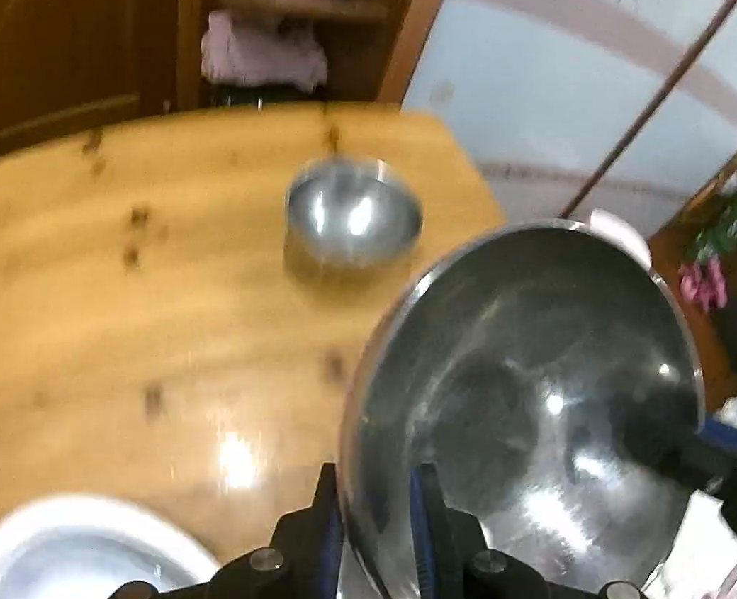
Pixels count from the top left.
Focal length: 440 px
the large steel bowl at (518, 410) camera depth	5.8 inches
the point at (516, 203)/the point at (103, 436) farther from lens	the point at (516, 203)
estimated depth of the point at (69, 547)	7.8 inches
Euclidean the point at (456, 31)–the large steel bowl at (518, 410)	30.4 inches
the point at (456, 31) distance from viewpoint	27.0 inches
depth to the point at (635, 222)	62.2 inches
